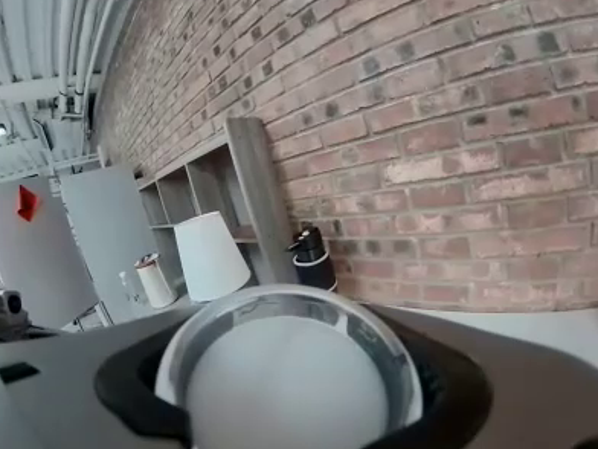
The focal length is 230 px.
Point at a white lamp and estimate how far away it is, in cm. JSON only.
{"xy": [214, 269], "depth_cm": 47.9}
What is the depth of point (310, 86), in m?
0.530
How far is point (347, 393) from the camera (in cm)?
7.7
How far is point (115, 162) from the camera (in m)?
2.109
